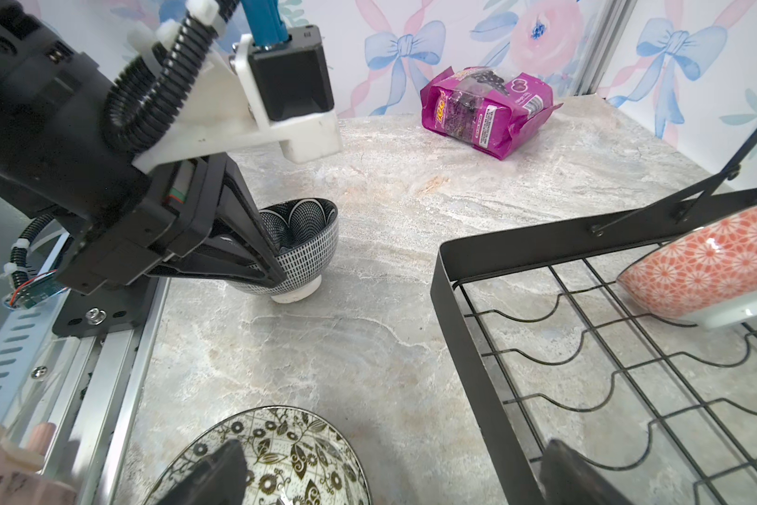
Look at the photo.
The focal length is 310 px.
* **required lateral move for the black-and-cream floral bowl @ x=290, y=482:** left
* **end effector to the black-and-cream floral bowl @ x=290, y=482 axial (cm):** 6.7
